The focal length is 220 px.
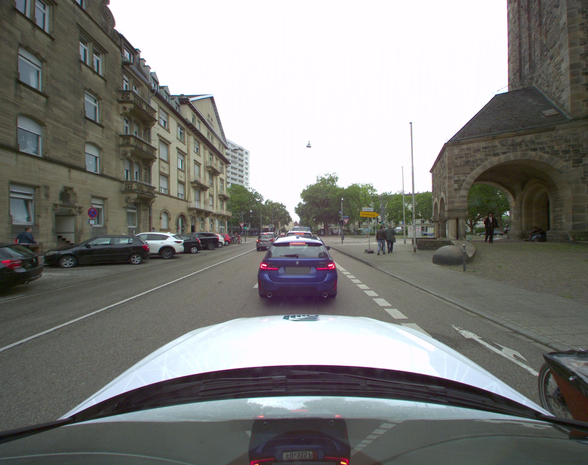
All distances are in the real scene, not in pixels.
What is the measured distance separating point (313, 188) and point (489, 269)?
65179 mm

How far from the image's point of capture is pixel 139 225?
19824 millimetres

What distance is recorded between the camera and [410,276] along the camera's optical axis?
23.8ft

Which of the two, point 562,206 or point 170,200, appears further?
point 170,200

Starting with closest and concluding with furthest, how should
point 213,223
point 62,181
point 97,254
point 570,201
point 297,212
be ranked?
point 97,254 < point 570,201 < point 62,181 < point 213,223 < point 297,212

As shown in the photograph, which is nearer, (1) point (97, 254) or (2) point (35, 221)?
(1) point (97, 254)

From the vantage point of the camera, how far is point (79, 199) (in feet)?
47.2

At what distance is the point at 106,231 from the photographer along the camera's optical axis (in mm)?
16348

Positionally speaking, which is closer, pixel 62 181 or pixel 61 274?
pixel 61 274

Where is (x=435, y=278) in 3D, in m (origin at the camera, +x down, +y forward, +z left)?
(1.44, 6.83, -4.28)

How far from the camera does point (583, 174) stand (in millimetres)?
11388

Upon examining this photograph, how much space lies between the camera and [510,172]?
1528 centimetres

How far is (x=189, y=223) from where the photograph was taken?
94.5 ft

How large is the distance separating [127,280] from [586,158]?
22.0m

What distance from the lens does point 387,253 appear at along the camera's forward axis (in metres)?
13.5

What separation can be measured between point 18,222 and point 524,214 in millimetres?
31399

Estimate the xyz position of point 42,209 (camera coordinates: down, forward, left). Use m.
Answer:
(-1.19, 12.29, 14.27)

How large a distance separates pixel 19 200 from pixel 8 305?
11039 millimetres

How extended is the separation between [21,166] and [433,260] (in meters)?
20.7

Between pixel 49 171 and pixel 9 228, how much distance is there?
369 cm

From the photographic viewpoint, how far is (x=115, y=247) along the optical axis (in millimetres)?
10943

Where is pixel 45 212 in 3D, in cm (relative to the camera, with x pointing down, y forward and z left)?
(-102, 1243, 1426)

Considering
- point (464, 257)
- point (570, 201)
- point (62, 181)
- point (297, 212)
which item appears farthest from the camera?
point (297, 212)
